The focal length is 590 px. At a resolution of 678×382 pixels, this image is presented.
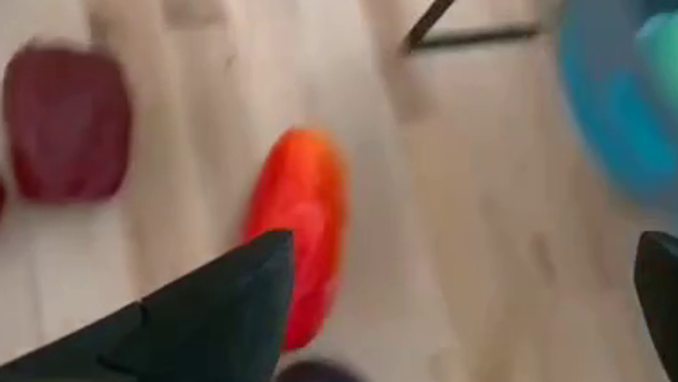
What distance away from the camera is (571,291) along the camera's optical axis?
396 millimetres

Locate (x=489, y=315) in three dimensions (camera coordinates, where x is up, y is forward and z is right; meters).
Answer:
(-0.080, 0.379, 0.098)

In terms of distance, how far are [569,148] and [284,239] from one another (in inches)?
14.39

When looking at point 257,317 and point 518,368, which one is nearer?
point 257,317

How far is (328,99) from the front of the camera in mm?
386

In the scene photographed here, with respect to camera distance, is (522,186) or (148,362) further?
(522,186)

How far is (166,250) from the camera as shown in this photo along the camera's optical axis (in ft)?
1.128

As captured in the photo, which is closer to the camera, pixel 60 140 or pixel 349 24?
pixel 60 140

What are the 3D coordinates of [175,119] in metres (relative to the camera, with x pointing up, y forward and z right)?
(0.043, 0.361, -0.095)

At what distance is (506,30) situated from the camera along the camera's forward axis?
0.432 metres

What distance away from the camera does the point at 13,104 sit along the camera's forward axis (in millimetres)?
294

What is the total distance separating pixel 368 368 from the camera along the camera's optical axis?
35.4cm

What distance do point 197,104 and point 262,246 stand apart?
282 mm

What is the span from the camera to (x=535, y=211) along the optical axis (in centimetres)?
40.3

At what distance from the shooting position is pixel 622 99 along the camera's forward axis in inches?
7.62

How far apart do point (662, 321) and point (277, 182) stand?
0.788 feet

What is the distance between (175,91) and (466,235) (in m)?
0.203
